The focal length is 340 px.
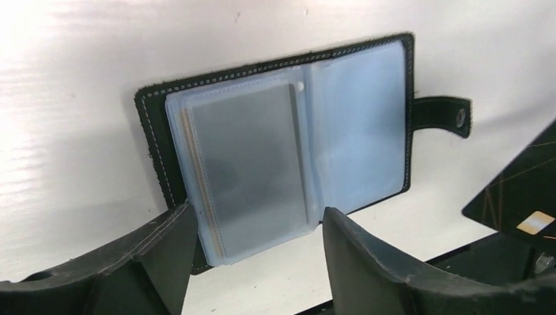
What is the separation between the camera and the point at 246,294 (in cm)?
21.4

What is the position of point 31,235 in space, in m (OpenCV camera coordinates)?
(-0.112, 0.035, 0.149)

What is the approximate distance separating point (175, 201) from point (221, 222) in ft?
0.09

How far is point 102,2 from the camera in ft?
0.45

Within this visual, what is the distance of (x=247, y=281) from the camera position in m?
0.21

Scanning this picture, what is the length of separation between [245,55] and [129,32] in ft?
0.17

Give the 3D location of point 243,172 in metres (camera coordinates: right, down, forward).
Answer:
(-0.018, 0.008, 0.180)

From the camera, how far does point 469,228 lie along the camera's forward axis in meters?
0.30

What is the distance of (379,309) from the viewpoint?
6.7 cm

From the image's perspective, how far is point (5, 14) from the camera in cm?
12.4

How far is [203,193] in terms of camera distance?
0.567 ft

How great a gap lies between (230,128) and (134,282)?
0.328 ft

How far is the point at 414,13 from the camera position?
0.20 meters

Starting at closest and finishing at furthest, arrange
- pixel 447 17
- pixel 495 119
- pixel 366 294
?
pixel 366 294, pixel 447 17, pixel 495 119

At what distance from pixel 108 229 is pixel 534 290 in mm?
171

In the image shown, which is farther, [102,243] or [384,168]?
[384,168]

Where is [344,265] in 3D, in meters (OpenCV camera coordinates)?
(0.019, 0.032, 0.100)

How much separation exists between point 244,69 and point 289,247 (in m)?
0.11

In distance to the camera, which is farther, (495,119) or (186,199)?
(495,119)

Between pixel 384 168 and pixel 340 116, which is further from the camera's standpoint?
pixel 384 168

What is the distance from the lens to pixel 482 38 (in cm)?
23.2

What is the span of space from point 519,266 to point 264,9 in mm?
370

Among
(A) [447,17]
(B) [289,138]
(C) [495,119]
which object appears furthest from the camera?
(C) [495,119]
